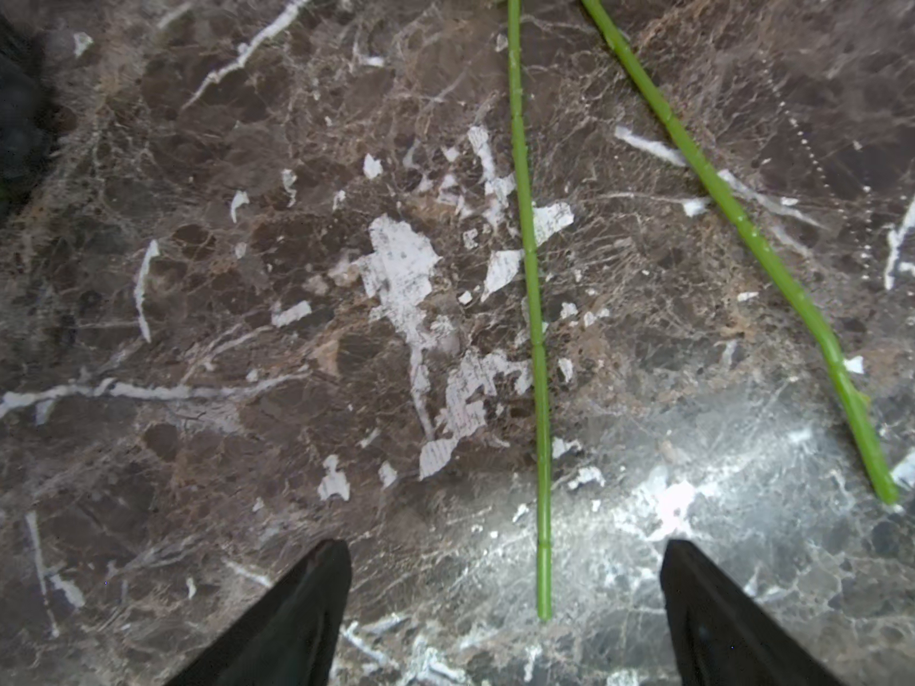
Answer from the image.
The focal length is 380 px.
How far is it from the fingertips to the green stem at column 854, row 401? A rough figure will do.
13 cm
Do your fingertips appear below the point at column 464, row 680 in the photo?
no
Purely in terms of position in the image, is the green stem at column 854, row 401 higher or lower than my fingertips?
higher
